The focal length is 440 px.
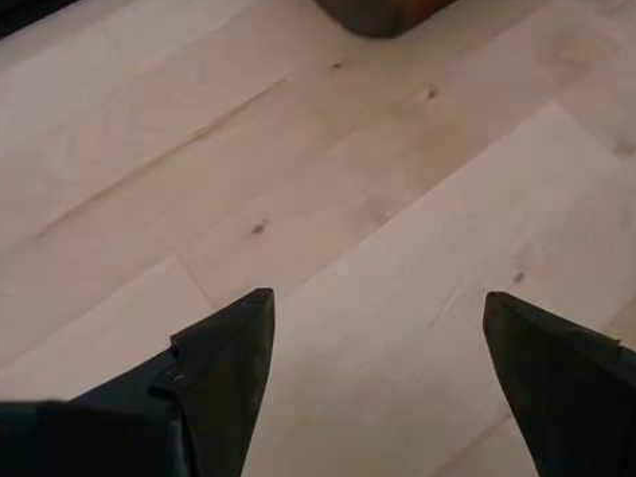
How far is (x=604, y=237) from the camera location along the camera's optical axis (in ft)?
0.64

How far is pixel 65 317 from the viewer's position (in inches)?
7.67

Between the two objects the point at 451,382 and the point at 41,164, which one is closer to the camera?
the point at 451,382

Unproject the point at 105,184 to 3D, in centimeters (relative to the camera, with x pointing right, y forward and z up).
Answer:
(-10.2, 21.6, 2.6)

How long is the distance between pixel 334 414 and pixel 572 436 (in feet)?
0.39

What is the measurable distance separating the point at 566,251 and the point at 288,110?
5.97 inches

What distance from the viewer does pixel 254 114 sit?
0.23m

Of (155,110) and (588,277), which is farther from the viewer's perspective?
(155,110)

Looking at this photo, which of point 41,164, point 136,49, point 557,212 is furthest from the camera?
point 136,49

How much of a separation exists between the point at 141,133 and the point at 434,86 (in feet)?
0.50

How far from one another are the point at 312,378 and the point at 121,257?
103 millimetres

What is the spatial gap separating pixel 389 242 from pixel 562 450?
13.2 centimetres

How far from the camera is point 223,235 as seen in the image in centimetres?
20.4

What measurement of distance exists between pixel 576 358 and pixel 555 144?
17.7 cm

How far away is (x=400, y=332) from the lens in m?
0.18

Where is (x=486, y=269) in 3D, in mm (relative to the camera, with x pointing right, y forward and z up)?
(76, 193, -14)

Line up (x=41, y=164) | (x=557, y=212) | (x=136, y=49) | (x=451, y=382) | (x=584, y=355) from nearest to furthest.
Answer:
(x=584, y=355)
(x=451, y=382)
(x=557, y=212)
(x=41, y=164)
(x=136, y=49)

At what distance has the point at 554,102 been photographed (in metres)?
0.22

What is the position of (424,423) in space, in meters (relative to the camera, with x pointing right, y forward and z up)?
(0.043, 0.172, -0.075)

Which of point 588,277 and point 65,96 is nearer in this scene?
point 588,277

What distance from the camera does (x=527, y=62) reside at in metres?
0.23

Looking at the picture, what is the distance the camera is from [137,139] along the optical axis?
0.22m

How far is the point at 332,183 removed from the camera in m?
0.21
